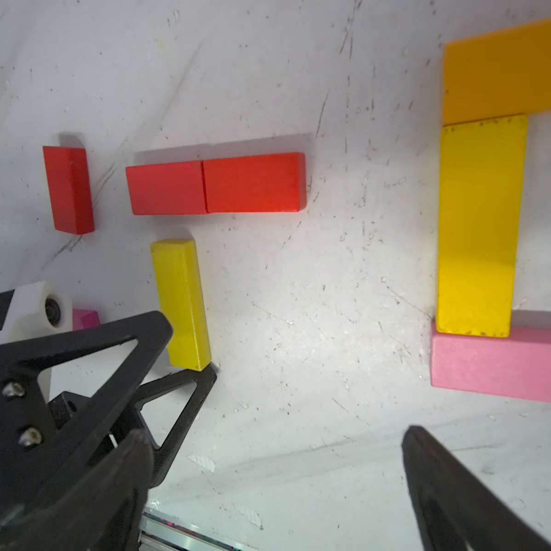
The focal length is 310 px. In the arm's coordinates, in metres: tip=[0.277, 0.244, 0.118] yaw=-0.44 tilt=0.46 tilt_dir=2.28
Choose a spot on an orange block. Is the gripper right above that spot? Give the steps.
Orange block: pixel (540, 66)
Where the gripper would land: (347, 314)
Error right in the picture ≈ 0.067 m
Error up in the picture ≈ 0.112 m
Picture right, in the arm's axes = (cos(yaw), sin(yaw)) = (cos(-0.44), sin(-0.44)) = (0.905, -0.426)
Picture up, in the arm's axes = (-sin(yaw), cos(yaw)) = (0.426, 0.905)
Move = error right * picture right + error up * picture up = 0.067 * (0.905, -0.426) + 0.112 * (0.426, 0.905) = (0.108, 0.073) m
Goal = tip + move = (0.277, 0.244) + (0.108, 0.073) = (0.385, 0.317) m
Distance to move = sqrt(0.108^2 + 0.073^2) = 0.130 m
Lined up (within 0.02 m)? 0.130 >= 0.02, so no
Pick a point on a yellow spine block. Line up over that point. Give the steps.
Yellow spine block: pixel (478, 229)
Where the gripper would land: (347, 314)
Error right in the picture ≈ 0.056 m
Error up in the picture ≈ 0.054 m
Picture right, in the arm's axes = (cos(yaw), sin(yaw)) = (cos(-0.44), sin(-0.44)) = (0.905, -0.426)
Picture up, in the arm's axes = (-sin(yaw), cos(yaw)) = (0.426, 0.905)
Move = error right * picture right + error up * picture up = 0.056 * (0.905, -0.426) + 0.054 * (0.426, 0.905) = (0.074, 0.025) m
Goal = tip + move = (0.277, 0.244) + (0.074, 0.025) = (0.351, 0.269) m
Distance to move = sqrt(0.074^2 + 0.025^2) = 0.078 m
Lined up before moving (within 0.02 m)? 0.078 >= 0.02, so no
